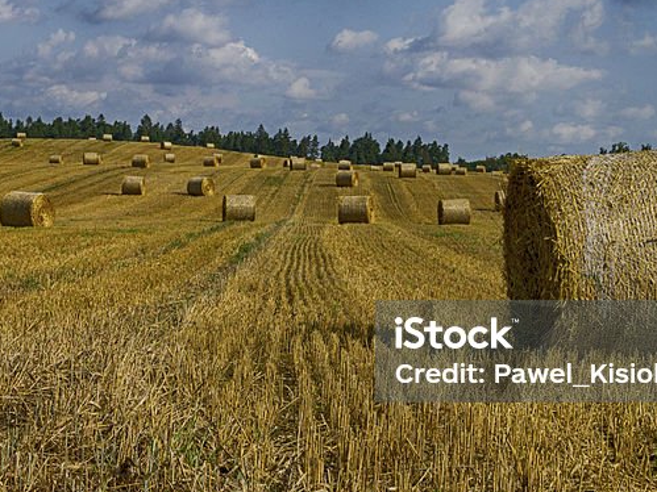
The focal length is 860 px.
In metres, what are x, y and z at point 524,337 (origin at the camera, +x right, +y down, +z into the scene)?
(2.09, 0.98, 9.61)

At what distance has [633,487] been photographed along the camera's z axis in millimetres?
5397

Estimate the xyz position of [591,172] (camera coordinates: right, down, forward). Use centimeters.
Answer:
(289, -82, 984)

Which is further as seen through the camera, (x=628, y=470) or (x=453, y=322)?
(x=453, y=322)

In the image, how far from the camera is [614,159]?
398 inches

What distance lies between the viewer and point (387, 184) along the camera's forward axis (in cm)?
4980

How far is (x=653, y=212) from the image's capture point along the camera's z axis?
9.63 m

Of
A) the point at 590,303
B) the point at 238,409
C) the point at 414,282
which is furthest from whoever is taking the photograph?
the point at 414,282

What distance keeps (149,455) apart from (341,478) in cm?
124

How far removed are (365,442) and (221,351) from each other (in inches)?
116

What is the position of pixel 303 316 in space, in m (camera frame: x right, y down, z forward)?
(-0.33, 0.88, 10.96)

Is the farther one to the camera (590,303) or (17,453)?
(590,303)

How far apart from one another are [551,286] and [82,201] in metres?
30.9

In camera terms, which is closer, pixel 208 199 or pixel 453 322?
pixel 453 322

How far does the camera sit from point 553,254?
9.53 meters

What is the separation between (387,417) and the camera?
6.41 metres

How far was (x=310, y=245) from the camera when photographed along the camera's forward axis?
2173 cm

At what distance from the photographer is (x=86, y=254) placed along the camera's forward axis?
17.6 metres

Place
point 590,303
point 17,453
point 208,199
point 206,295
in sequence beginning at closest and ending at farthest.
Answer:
point 17,453
point 590,303
point 206,295
point 208,199

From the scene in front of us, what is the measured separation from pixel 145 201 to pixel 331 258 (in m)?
20.9

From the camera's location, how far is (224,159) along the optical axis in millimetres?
61447

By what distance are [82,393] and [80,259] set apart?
1064 centimetres

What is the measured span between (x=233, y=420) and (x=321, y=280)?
338 inches
